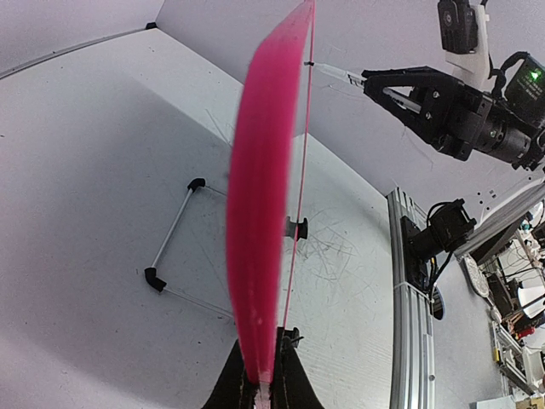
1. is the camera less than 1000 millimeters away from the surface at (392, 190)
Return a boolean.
true
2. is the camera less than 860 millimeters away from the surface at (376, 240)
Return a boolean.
true
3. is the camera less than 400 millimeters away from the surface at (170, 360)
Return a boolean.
true
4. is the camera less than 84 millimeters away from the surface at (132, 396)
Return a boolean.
false
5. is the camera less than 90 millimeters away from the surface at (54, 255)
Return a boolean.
false
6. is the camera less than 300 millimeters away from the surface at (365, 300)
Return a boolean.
false
